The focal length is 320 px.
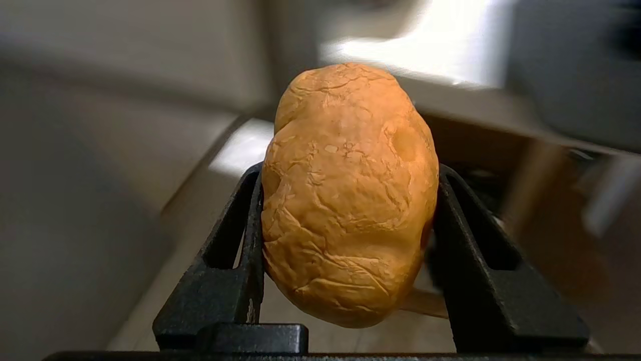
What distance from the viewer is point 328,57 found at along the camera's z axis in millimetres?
361

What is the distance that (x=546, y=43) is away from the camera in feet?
1.07

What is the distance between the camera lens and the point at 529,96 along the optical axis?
288 millimetres

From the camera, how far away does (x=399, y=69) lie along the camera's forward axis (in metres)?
0.34

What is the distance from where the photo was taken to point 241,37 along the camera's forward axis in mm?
277

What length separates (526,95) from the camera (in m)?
0.29

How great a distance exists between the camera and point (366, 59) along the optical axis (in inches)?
14.02

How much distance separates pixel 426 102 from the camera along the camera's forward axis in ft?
1.08
